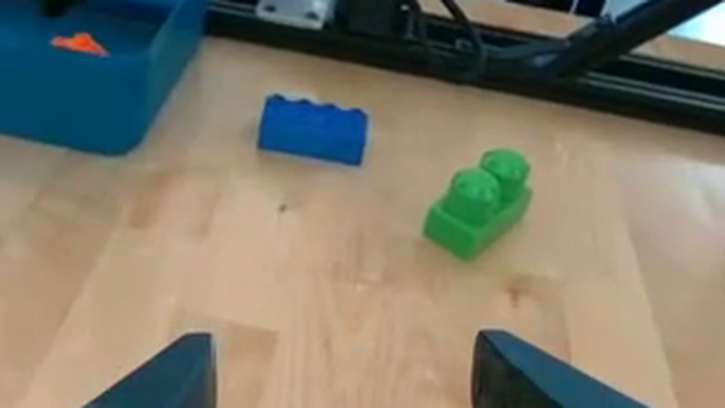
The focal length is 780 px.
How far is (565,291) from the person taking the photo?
41.8cm

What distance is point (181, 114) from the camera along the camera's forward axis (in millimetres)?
484

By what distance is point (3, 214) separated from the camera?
37.5 centimetres

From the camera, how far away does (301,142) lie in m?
0.467

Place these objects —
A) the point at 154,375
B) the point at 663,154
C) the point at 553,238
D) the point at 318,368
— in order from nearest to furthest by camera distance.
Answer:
the point at 154,375 < the point at 318,368 < the point at 553,238 < the point at 663,154

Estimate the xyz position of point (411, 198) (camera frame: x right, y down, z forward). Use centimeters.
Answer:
(2.7, -0.3, 45.7)

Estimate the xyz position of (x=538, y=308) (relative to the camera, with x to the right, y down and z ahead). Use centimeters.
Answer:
(8.8, 5.3, 40.3)

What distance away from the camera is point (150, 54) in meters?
0.403

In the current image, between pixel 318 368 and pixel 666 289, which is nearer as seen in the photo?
pixel 318 368

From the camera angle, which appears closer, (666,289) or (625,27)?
(666,289)

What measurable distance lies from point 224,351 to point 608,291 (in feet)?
0.688

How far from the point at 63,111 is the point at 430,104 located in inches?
9.89

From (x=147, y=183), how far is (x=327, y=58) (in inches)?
8.04

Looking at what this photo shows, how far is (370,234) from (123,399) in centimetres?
34.6

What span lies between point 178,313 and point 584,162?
298 millimetres

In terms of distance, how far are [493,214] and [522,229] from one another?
0.039 metres

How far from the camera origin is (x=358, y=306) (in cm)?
37.8

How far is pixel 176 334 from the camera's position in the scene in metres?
0.339

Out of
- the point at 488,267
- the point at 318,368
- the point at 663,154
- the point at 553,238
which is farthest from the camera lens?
the point at 663,154

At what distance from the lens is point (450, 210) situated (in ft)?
1.382

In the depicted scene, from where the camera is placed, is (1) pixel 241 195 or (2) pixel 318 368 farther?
(1) pixel 241 195

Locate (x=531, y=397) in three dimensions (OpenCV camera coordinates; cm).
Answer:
(1.8, 2.1, 8.7)

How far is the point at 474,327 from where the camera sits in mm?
382
